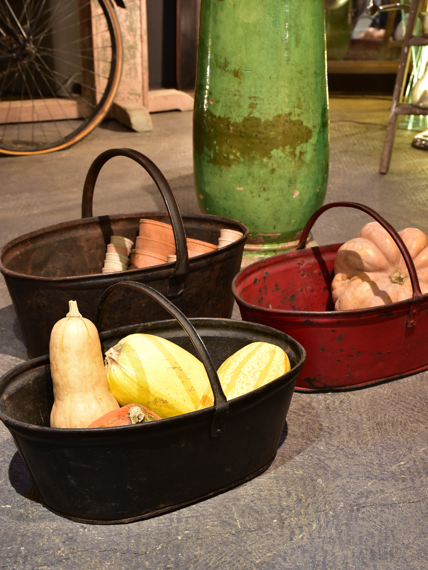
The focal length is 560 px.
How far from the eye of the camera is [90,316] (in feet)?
5.39

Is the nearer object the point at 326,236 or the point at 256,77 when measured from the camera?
the point at 256,77

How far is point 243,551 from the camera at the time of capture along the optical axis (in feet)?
3.71

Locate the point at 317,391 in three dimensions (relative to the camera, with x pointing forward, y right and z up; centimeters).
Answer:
(166, 31, -32)

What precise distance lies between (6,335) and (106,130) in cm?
320

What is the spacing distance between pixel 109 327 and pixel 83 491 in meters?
0.63

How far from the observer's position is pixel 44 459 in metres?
1.10

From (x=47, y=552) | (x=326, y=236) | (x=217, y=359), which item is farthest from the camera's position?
(x=326, y=236)

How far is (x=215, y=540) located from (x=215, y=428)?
240mm

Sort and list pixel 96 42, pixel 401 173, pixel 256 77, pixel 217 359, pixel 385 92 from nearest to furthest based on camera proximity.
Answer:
pixel 217 359
pixel 256 77
pixel 401 173
pixel 96 42
pixel 385 92

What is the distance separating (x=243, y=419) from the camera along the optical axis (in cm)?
118

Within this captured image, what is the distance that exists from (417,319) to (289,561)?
2.56ft

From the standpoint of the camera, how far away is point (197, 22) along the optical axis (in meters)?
5.70

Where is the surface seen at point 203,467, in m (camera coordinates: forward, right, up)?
(1.19, -0.02, -0.39)

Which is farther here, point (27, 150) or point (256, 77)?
point (27, 150)

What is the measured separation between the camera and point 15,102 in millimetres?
4758

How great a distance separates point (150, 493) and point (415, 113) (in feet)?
10.3

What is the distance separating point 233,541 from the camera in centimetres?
115

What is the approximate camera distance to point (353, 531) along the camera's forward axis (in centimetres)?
118

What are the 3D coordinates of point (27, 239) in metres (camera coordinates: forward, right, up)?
(1.88, -0.62, 0.15)

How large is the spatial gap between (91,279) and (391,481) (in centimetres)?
93

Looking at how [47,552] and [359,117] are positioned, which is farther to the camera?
[359,117]

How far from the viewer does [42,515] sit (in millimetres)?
1214
